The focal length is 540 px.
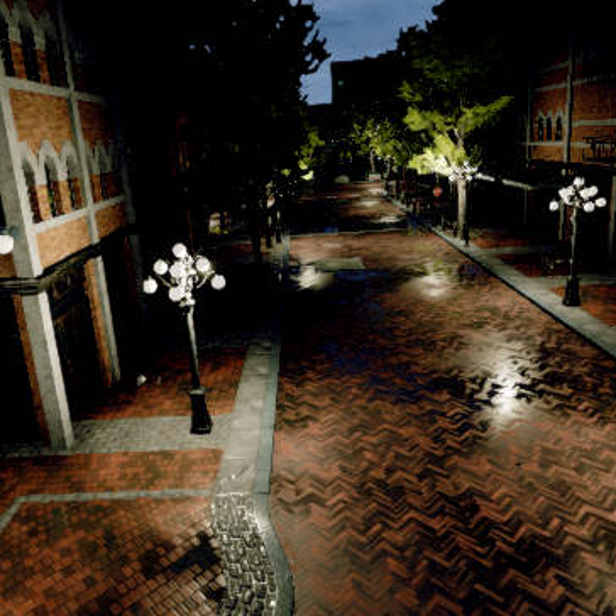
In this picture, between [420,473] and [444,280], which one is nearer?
[420,473]

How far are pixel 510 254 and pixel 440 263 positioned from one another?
2.89 m

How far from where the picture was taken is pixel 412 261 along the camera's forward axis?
2345cm

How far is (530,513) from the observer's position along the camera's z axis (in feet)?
27.2

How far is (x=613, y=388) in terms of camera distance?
38.7 ft

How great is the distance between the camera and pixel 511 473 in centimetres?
921

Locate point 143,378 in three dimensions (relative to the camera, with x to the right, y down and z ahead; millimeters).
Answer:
(-4066, 1693, 13124)

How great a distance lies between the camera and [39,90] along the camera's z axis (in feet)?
31.6

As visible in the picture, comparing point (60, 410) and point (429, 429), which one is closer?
point (60, 410)

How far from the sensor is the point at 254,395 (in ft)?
39.2

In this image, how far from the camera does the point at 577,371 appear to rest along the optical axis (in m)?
12.6

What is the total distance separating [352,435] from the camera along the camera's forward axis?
10.5m

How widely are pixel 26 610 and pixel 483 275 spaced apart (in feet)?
58.8

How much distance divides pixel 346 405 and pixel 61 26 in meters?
9.91

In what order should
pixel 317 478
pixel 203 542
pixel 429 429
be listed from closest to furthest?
pixel 203 542 < pixel 317 478 < pixel 429 429

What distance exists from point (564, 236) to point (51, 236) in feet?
73.2

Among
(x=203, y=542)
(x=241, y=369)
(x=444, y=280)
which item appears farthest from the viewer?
(x=444, y=280)

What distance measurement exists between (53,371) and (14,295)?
1.54 metres

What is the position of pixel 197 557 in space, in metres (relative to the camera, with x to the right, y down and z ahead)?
(-1.55, 3.41, 7.56)

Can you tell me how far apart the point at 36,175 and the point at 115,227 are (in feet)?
14.2

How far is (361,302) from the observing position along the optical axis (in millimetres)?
18390

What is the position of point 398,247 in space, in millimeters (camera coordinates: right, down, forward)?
(4277, -2952, 26242)

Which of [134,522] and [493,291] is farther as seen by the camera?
[493,291]
